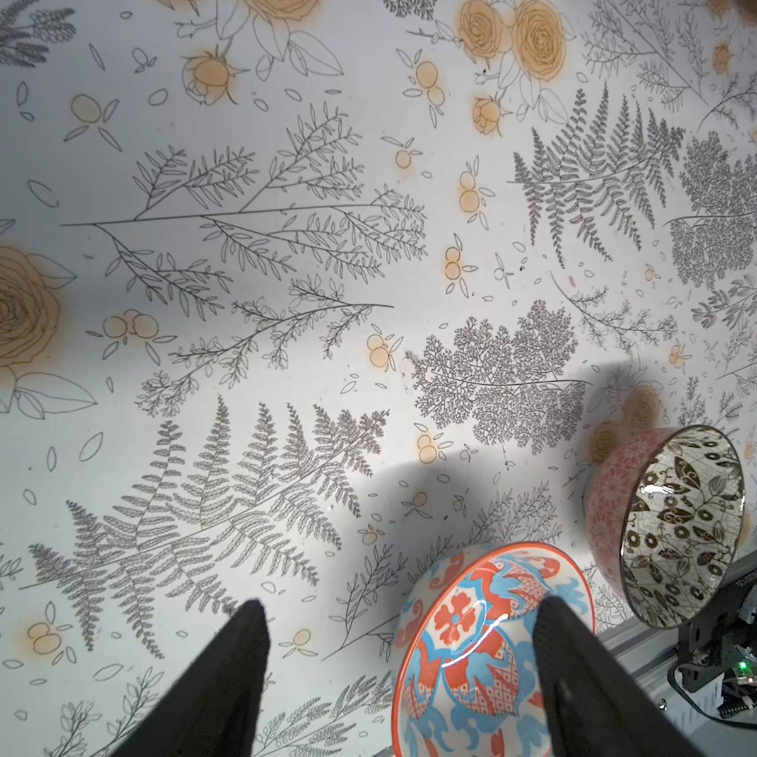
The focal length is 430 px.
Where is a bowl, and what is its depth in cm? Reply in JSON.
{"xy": [665, 498], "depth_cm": 30.7}
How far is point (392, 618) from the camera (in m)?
0.241
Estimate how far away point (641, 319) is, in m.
0.304
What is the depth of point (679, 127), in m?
0.300
